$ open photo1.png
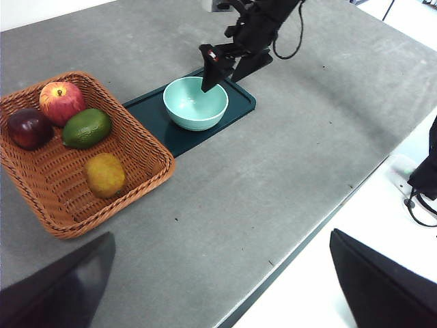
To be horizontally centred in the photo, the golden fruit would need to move right.
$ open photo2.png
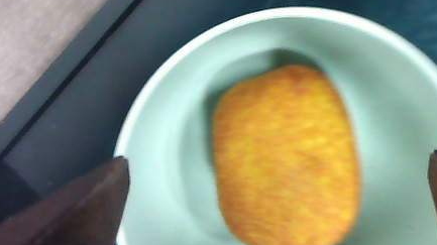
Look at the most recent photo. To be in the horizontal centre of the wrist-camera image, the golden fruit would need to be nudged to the left.
